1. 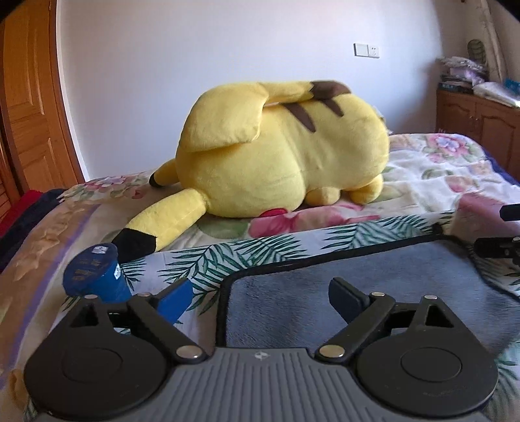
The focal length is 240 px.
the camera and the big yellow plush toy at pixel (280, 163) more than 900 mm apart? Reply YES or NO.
NO.
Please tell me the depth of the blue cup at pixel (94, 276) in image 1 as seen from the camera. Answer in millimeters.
174
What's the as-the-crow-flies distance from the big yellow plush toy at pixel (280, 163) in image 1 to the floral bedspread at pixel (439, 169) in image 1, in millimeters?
457
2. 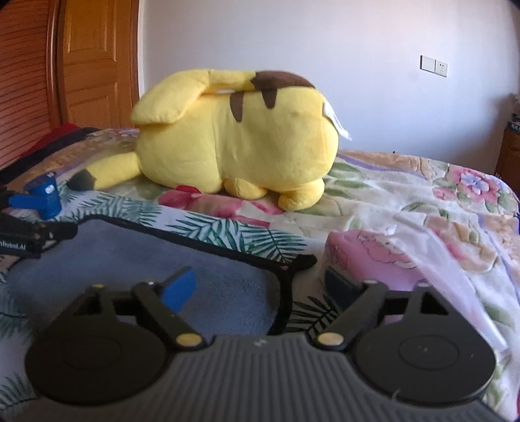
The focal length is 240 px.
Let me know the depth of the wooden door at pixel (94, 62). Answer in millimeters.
981
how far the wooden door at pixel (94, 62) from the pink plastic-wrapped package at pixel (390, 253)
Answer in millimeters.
1674
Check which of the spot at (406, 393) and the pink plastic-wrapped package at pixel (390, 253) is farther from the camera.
pink plastic-wrapped package at pixel (390, 253)
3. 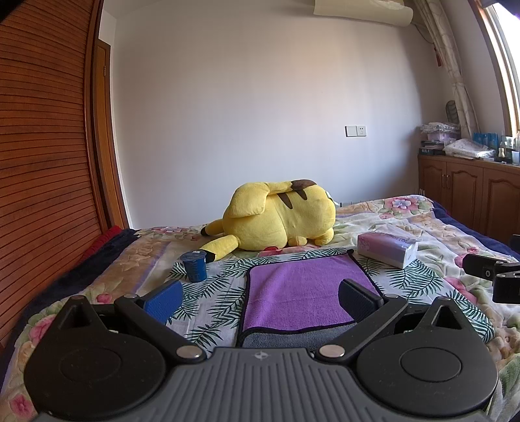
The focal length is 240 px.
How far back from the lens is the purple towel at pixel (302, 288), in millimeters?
495
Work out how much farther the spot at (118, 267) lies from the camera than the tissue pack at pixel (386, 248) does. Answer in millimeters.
98
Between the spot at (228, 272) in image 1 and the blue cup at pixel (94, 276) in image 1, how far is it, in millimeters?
141
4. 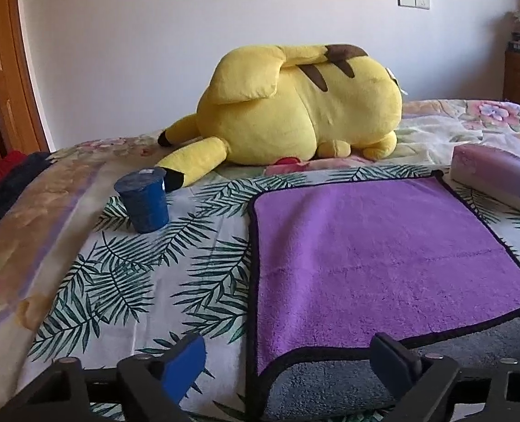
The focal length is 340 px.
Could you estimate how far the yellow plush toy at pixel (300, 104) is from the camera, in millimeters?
564
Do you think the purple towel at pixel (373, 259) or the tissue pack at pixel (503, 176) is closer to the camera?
purple towel
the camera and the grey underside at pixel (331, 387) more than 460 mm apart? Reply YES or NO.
NO.
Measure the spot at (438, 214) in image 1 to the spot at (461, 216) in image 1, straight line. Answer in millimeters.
63
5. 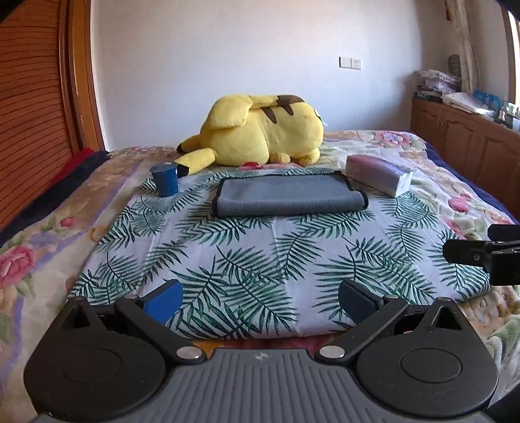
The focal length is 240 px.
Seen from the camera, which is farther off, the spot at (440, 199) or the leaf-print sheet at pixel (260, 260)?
spot at (440, 199)
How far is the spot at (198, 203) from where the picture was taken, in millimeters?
476
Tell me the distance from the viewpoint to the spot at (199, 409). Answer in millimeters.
39
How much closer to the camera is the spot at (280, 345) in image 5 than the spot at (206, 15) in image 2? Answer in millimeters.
849
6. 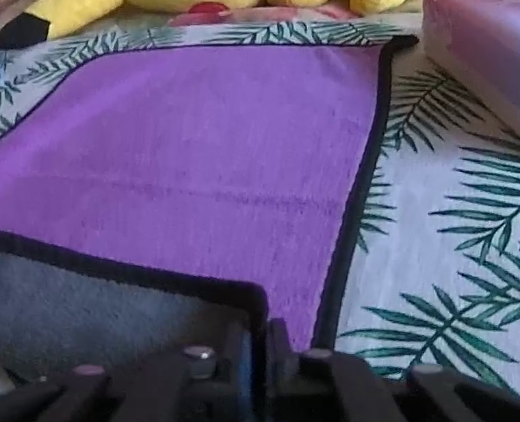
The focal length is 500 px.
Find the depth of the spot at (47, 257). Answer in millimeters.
163
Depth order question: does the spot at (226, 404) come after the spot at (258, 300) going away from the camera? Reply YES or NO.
NO.
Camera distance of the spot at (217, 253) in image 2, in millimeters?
246
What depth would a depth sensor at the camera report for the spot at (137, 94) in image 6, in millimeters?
363
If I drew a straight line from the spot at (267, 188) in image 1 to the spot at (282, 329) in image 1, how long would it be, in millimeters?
220
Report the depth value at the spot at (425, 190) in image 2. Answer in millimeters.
432
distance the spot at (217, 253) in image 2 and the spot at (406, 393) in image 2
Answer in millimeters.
227
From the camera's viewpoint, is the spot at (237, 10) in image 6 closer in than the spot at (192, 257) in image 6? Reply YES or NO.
NO.
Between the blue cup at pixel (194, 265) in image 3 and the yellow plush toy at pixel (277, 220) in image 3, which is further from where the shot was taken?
yellow plush toy
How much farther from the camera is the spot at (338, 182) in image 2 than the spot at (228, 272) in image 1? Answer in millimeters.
183
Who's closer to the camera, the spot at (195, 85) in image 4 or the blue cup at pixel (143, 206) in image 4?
blue cup at pixel (143, 206) in image 4
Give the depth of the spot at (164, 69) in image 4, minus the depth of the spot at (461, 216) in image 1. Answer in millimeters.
1210
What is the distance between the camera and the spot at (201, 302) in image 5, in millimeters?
265
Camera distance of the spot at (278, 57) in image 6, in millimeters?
374
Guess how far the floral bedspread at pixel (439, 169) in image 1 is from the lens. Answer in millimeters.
491
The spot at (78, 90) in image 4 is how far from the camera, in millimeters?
1458
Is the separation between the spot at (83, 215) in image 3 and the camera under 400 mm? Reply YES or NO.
NO.
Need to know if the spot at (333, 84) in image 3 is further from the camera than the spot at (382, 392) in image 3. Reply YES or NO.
YES.
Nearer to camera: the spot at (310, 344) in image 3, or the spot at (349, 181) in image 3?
spot at (310, 344) in image 3
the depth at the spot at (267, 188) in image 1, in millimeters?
350
